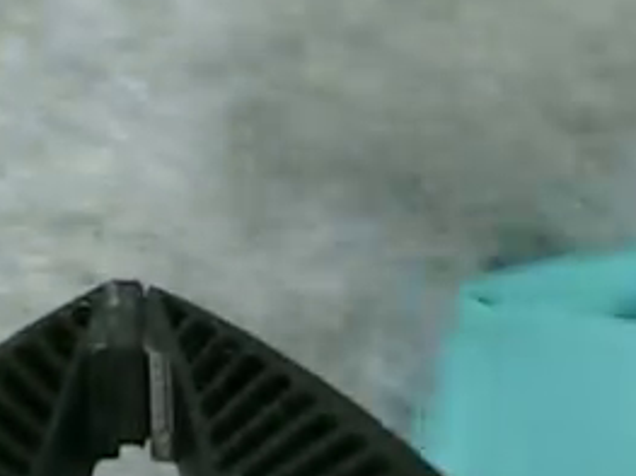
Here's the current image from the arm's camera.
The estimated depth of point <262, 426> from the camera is 10.3 centimetres.
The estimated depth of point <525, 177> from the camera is 14.6 centimetres.
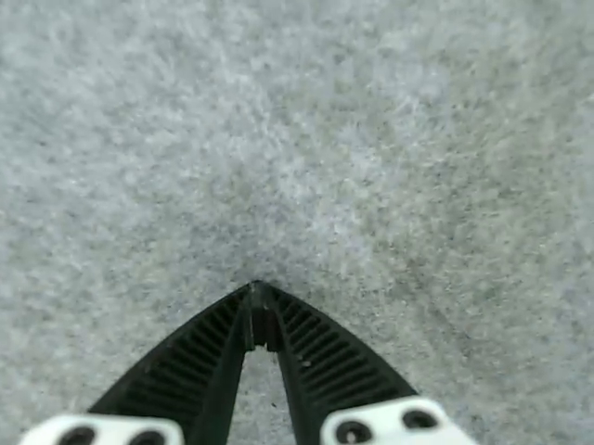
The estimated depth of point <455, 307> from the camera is 12.2 centimetres.
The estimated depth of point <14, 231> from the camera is 11.1 centimetres.
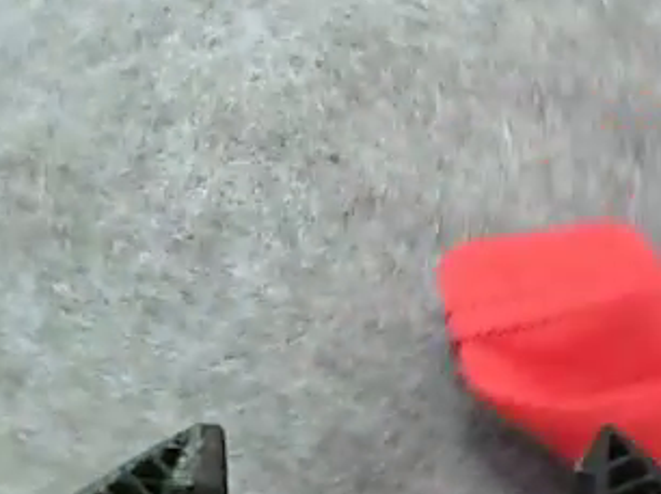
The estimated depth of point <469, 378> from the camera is 18.6 centimetres.
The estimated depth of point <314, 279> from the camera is 19.2 centimetres.
